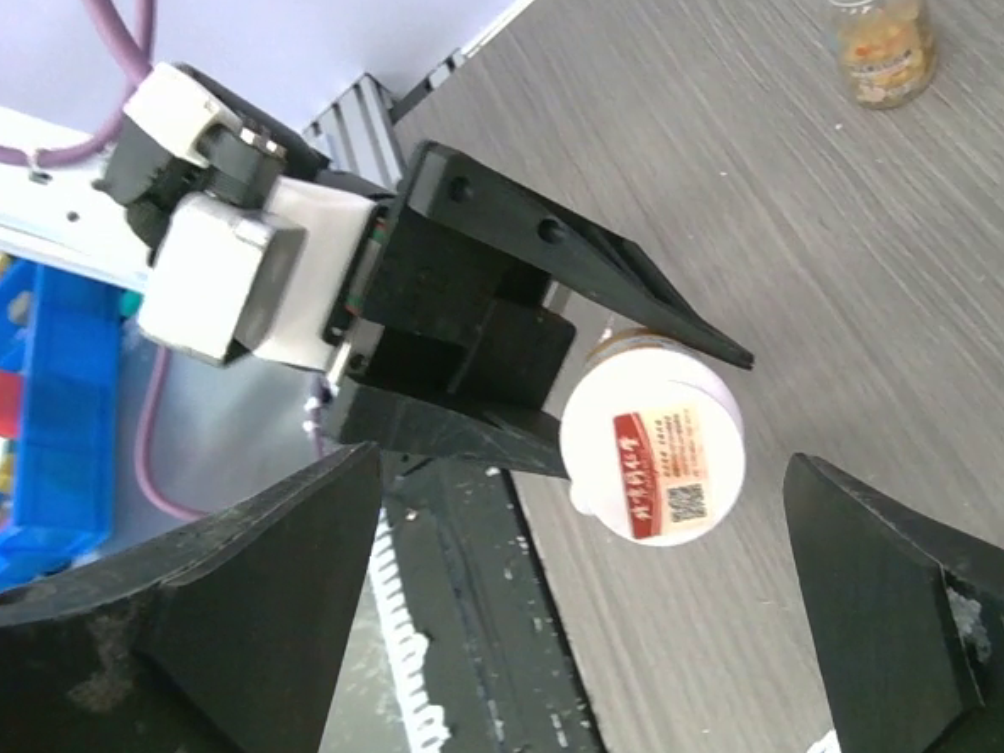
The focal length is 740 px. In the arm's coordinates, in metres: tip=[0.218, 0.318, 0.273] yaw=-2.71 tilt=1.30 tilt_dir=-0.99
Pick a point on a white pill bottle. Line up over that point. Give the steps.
White pill bottle: at (653, 446)
Where the gripper would land: (843, 587)
Error right in the image ≈ -0.002 m
Error up in the image ≈ 0.015 m
Image right, in the arm's axes = (cos(yaw), sin(yaw)) = (cos(-2.71), sin(-2.71)) = (-0.908, -0.418)
Image up, in the arm's axes = (-sin(yaw), cos(yaw)) = (0.418, -0.908)
Move = error right × image right + error up × image up = -0.002 × (-0.908, -0.418) + 0.015 × (0.418, -0.908) = (0.008, -0.013) m
Goal = tip + move = (0.218, 0.318) + (0.008, -0.013) = (0.226, 0.305) m
Distance to move = √(0.008² + (-0.013)²) = 0.015 m
Lined up already (within 0.02 m)? 0.015 < 0.02, so yes
